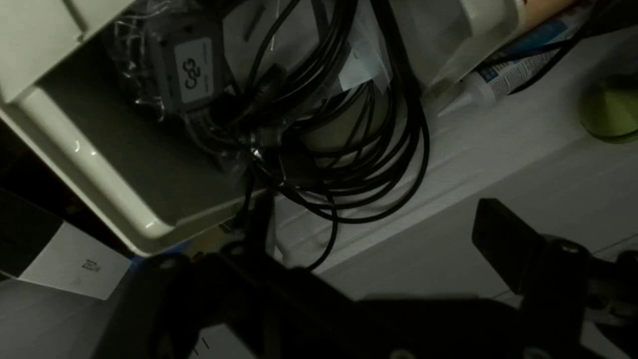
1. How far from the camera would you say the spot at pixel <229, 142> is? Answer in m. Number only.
0.273
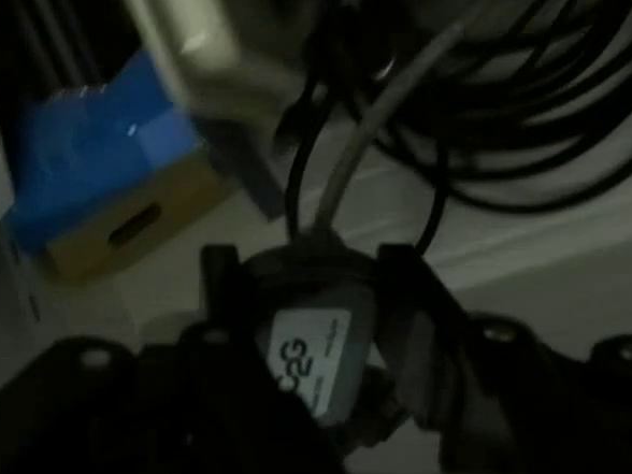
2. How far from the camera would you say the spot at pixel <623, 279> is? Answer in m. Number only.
0.452
